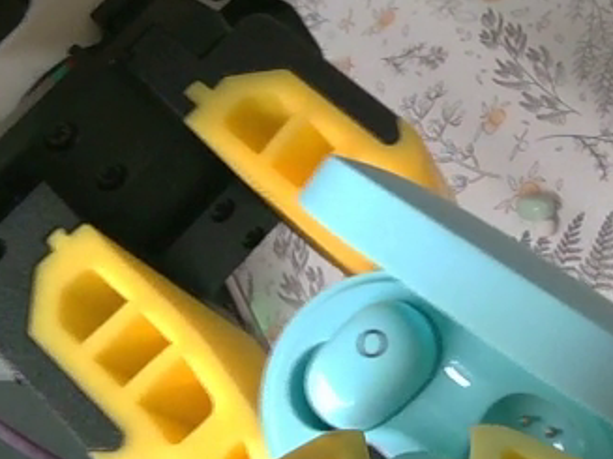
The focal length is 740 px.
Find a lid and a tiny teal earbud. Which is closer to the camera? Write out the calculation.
Lid: pixel (563, 332), depth ≈ 7.5 cm
Tiny teal earbud: pixel (375, 364), depth ≈ 10.5 cm
Compare the depths: 7.5 < 10.5
Closer to the camera: lid
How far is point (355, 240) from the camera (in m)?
0.08
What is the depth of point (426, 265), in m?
0.08
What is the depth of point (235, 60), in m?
0.14
